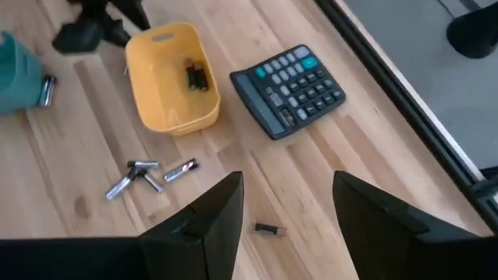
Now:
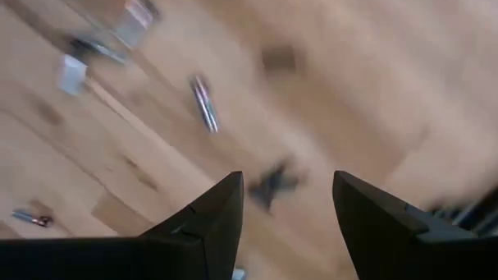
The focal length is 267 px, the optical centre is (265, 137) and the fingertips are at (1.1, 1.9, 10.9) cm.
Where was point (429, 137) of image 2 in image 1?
out of view
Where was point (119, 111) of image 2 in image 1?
[136, 223]
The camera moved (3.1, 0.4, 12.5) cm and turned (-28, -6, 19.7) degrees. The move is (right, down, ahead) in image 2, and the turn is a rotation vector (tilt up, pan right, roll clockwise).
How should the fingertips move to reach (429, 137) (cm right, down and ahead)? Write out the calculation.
Match in image 1: out of view, so can't triangulate
Estimated depth: about 25.3 cm
Right of the camera: about 15.7 cm
Down from the camera: about 0.0 cm
From the fingertips = (right, down, depth) - fingertips = (15.7, 0.0, 25.3) - (1.1, 1.9, 10.9) = (14.6, -1.9, 14.4) cm
Would closing now pinch that exact spot? no
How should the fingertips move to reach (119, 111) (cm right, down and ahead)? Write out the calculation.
Match in image 1: (136, 223)
Lens distortion: small
Without the rotation = (136, 223) rotated by (28, 6, -19.7) degrees = (187, 121)
Disparity in x = 187 - 119 = 68 px
Pixels from centre = 187 - 265 = -78 px
Depth = (focal length * move right - pixels from centre * move ahead) / disparity = (267 * 3.1 - (-78) * 12.5) / 68 = (827.7 - (-975)) / 68 = 1802.7 / 68 = 26.5 cm
Right of the camera: about -14.7 cm
Down from the camera: about -2.7 cm
From the fingertips = (right, down, depth) - fingertips = (-14.7, -2.7, 26.5) - (1.1, 1.9, 10.9) = (-15.8, -4.6, 15.6) cm
Would closing now pinch that exact spot? no
